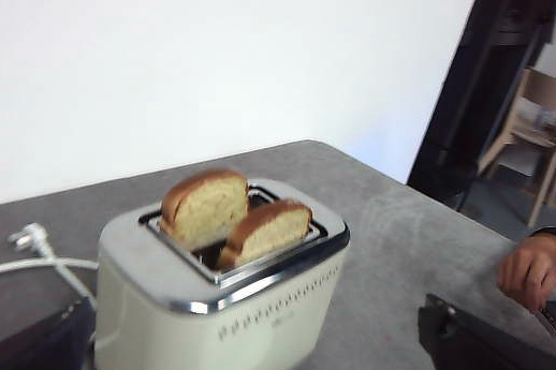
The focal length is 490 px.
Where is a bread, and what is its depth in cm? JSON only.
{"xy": [205, 205], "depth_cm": 47.6}
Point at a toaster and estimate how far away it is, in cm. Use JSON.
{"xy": [193, 337], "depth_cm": 39.4}
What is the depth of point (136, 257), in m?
0.422
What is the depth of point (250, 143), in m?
1.110
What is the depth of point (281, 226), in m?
0.449
